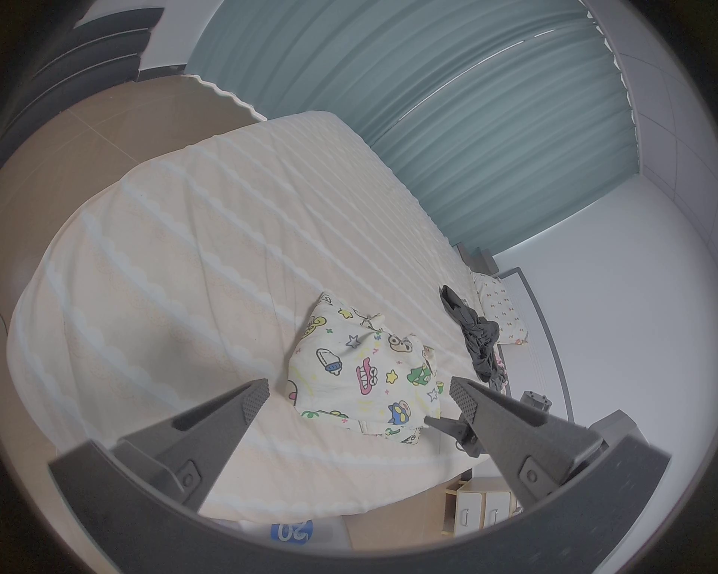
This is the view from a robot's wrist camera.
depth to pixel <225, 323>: 18.8 centimetres
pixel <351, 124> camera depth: 111.0 centimetres
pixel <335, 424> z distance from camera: 22.1 centimetres
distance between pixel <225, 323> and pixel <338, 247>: 26.8 centimetres
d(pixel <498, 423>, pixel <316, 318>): 22.3 centimetres
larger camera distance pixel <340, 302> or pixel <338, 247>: Pixel <338, 247>
